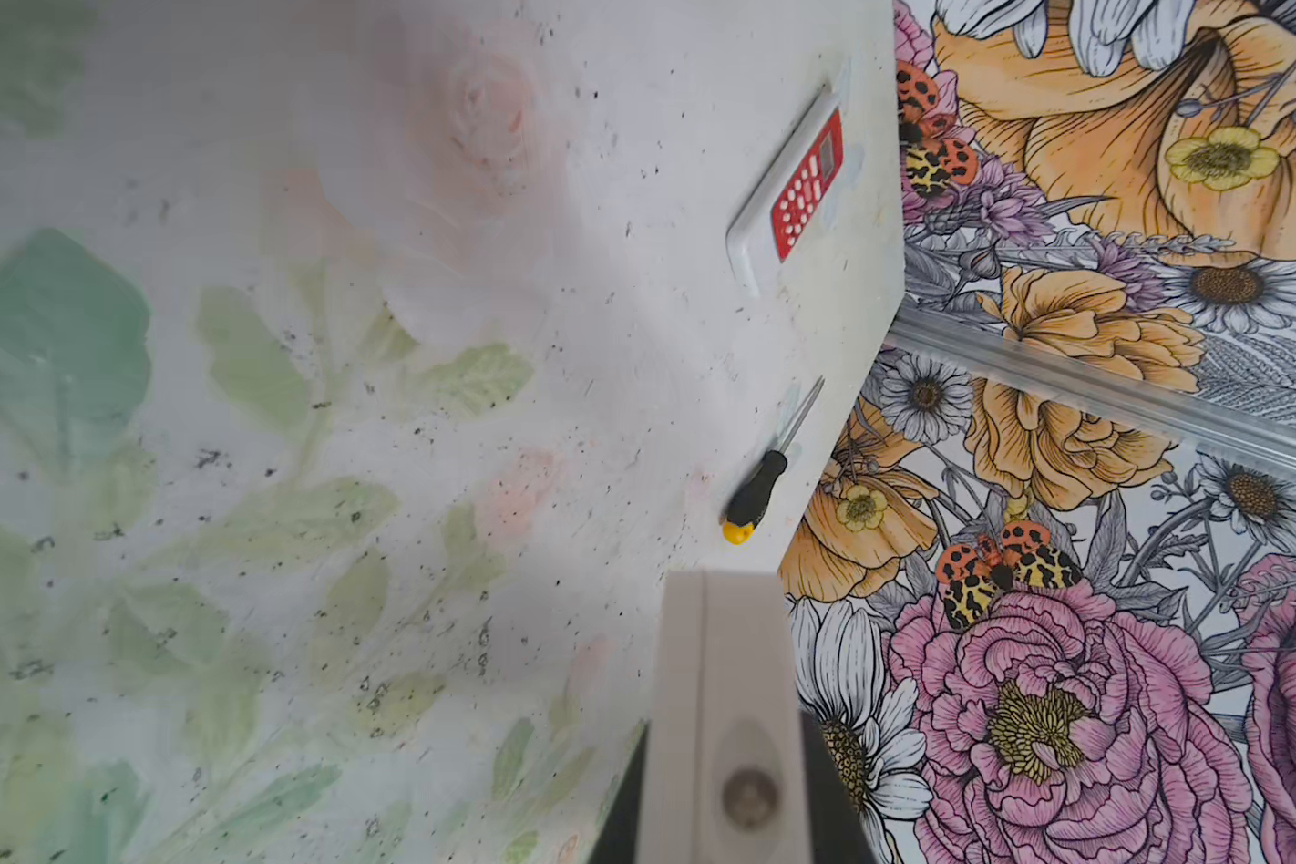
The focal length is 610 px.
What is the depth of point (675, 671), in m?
0.081
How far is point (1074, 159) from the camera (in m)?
0.512
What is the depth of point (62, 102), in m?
0.126
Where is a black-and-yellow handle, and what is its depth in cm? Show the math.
Pixel: (745, 509)
Endpoints: (727, 539), (780, 451)
Size in the image = sqrt((780 - 727)^2 + (539 - 451)^2) = 103 px
Physical size ≈ 8.4 cm
Distance = focal length * physical size / size in the image = 610 * 8.4 / 103 = 49.7 cm
